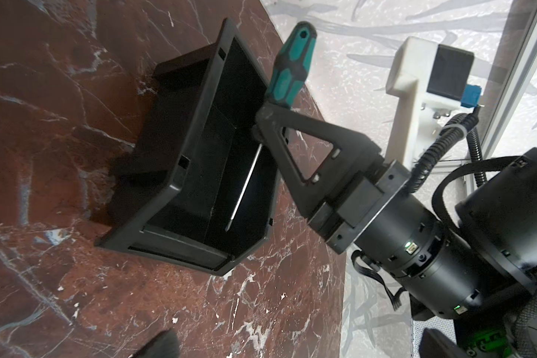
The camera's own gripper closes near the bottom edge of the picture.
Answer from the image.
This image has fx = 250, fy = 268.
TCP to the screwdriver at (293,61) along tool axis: 13.6 centimeters
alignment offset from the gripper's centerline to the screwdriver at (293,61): left: 0.1 centimeters, up: 9.1 centimeters
